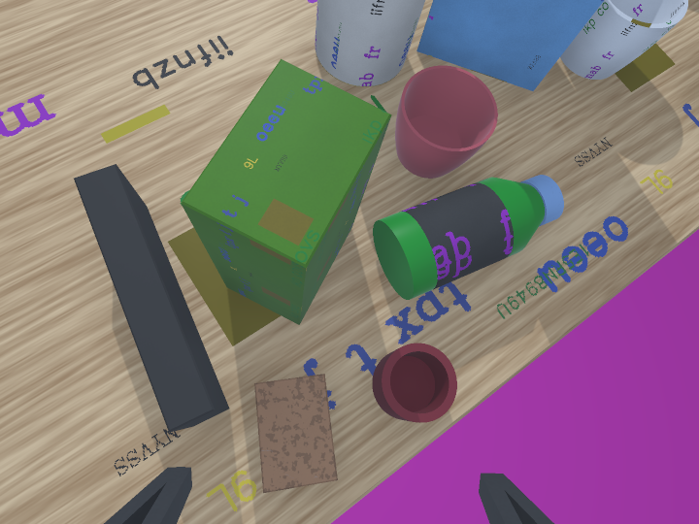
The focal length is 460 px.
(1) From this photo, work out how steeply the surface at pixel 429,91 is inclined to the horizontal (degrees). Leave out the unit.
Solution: 82
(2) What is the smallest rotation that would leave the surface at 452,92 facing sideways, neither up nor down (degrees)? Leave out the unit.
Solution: 7
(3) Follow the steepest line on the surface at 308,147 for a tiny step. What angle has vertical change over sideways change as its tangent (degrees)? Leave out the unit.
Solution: 0
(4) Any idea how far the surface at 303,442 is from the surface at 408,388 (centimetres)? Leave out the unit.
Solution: 6.5
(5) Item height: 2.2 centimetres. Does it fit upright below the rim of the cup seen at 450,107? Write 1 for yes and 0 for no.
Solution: 1
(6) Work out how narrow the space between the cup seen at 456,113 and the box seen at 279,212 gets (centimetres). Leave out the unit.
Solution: 5.0
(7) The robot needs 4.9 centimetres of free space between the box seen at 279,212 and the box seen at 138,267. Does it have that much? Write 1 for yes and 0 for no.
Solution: 0
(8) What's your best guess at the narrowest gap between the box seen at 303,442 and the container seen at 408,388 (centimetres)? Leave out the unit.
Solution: 2.7
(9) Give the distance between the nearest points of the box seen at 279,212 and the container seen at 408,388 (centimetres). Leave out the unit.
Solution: 5.1
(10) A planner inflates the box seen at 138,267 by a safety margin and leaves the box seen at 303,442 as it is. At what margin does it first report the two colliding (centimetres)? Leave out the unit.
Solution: 1.5
